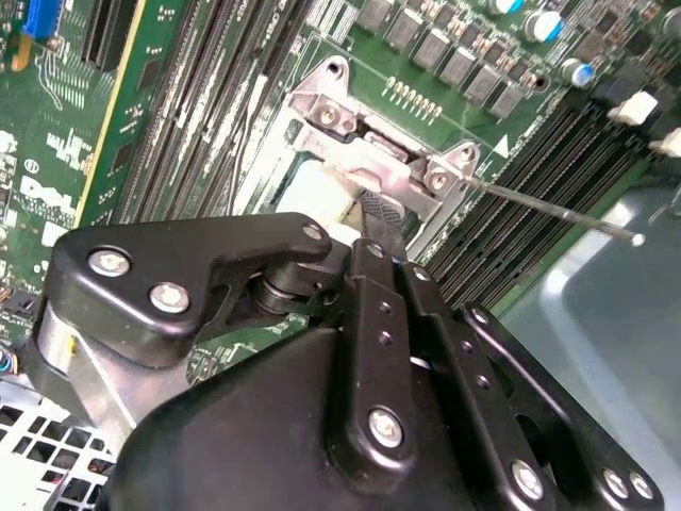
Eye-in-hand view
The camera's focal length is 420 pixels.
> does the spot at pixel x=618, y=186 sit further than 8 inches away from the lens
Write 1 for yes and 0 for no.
0
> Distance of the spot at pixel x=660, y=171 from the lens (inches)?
6 inches
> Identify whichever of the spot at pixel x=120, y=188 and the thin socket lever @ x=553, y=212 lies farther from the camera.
the spot at pixel x=120, y=188
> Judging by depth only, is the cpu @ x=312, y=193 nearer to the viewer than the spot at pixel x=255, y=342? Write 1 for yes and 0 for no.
1
